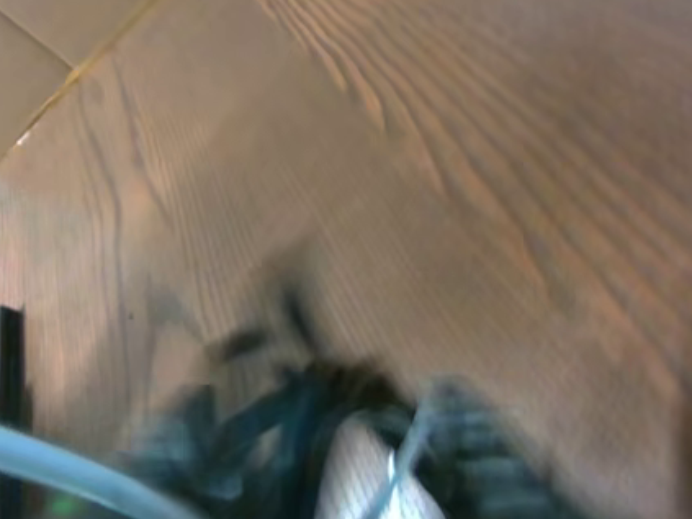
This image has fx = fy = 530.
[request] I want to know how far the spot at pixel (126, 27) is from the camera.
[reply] 72 cm.
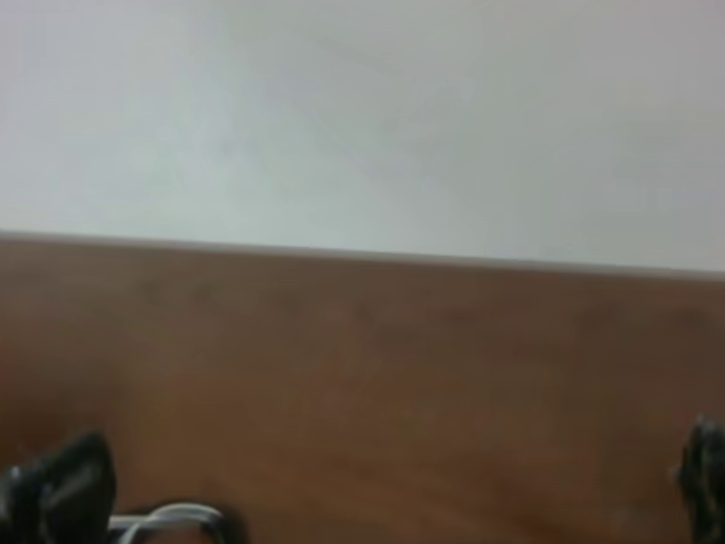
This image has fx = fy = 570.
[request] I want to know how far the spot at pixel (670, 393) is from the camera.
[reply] 44 cm.
